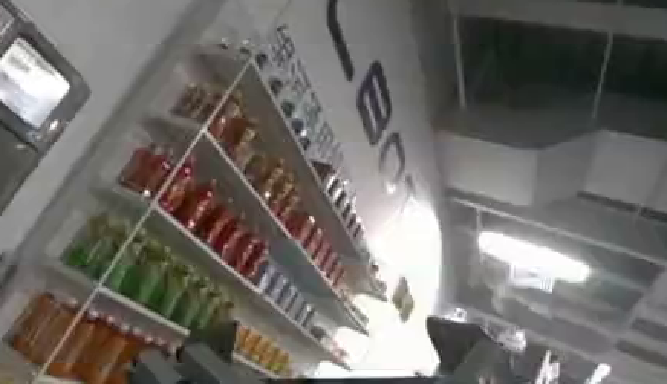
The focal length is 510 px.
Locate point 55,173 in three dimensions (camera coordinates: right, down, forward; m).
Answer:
(-1.004, -0.066, 1.787)

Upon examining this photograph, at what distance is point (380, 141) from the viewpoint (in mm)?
4097

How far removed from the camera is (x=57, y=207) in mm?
1806

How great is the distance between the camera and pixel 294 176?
2.688 m

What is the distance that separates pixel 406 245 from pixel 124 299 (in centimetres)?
400.7

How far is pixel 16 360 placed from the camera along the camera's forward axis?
157.9 cm

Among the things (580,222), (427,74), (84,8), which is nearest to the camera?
(84,8)

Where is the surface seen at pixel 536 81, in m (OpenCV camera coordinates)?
(1.982, -1.072, 5.082)

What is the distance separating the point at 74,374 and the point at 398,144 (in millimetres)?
3271

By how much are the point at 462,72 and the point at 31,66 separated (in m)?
4.046

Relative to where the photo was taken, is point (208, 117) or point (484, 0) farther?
point (484, 0)

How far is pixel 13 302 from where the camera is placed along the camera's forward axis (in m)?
1.694

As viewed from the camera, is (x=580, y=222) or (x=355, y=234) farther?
(x=580, y=222)

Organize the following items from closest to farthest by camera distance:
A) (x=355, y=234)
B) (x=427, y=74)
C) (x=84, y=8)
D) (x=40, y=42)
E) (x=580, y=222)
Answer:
(x=40, y=42) < (x=84, y=8) < (x=355, y=234) < (x=427, y=74) < (x=580, y=222)

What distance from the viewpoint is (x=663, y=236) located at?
5551mm

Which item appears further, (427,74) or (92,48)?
(427,74)

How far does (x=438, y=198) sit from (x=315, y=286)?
3.083 metres

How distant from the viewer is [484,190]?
5.666 metres

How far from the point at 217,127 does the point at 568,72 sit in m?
3.947

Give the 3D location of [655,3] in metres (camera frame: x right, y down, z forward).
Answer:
(2.035, -1.185, 3.311)

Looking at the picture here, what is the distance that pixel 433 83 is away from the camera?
4726 millimetres

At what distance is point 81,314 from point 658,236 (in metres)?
5.861

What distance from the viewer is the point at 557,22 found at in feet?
12.189
